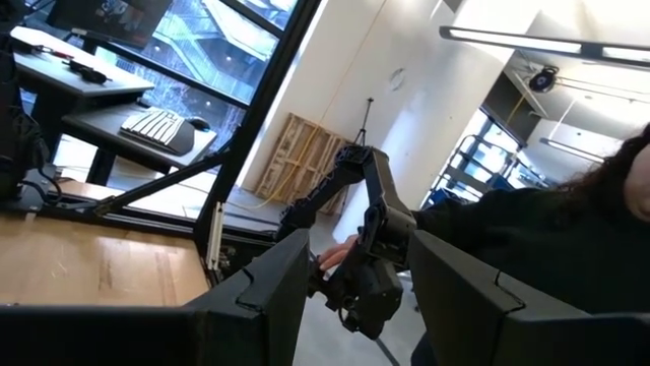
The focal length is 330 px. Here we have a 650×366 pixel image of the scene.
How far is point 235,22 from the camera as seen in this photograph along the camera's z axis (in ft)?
10.58

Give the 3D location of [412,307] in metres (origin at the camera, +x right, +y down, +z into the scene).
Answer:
(0.827, 1.179, 3.195)

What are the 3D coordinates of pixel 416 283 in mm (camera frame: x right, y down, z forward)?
(26, 29, 98)

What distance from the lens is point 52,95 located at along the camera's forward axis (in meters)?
0.88

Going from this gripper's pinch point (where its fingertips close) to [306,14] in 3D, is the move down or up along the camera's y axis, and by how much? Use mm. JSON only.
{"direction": "up", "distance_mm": 370}

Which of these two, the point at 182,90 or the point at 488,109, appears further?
the point at 488,109

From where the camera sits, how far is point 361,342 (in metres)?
2.28

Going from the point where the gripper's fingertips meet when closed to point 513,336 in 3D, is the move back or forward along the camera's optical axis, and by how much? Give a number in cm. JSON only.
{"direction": "back", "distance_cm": 5.4}

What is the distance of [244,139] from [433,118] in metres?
3.10

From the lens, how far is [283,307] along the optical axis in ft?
0.23

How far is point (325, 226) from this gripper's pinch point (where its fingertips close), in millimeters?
3881

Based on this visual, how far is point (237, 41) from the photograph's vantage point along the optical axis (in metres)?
3.30

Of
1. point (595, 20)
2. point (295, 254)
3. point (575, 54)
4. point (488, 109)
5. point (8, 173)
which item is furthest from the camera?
point (488, 109)

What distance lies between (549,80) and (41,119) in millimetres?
5309

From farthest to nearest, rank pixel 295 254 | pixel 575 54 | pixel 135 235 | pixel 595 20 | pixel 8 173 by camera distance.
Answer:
pixel 595 20 → pixel 575 54 → pixel 135 235 → pixel 8 173 → pixel 295 254

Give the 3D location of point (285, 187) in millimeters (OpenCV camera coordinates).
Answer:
(-501, 12, 3923)

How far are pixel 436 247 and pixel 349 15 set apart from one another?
11.869 ft

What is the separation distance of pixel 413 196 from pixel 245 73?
2215 millimetres

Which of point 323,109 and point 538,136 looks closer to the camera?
point 323,109

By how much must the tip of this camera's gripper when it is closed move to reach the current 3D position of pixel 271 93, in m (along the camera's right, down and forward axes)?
(-0.132, -0.222, 0.603)

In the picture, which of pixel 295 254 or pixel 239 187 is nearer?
pixel 295 254

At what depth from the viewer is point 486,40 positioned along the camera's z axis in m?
2.84

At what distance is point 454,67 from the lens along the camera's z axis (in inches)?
133.23

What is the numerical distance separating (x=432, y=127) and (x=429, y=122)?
2.51 inches

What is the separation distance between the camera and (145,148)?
96.1cm

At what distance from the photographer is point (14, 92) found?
0.49m

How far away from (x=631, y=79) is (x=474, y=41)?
2064mm
